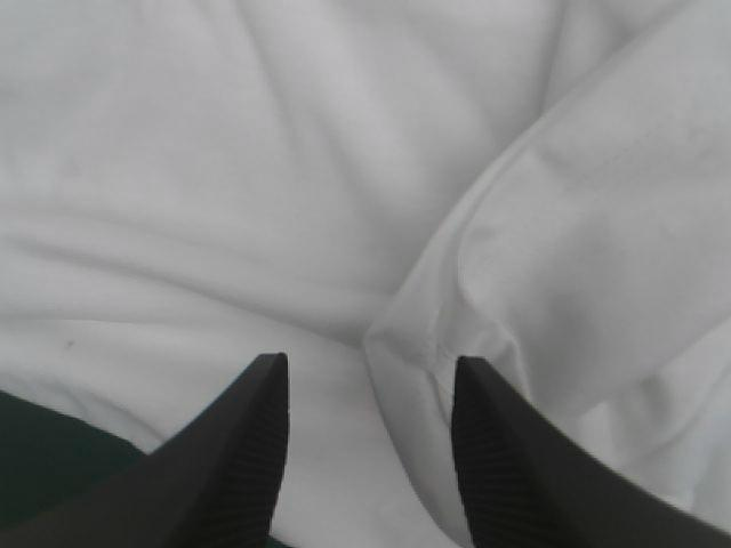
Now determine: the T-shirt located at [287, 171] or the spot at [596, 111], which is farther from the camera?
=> the T-shirt located at [287, 171]
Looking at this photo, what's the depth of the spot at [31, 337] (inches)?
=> 8.6in
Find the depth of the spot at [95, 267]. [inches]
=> 7.7in
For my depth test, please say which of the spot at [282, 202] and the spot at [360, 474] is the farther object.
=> the spot at [360, 474]
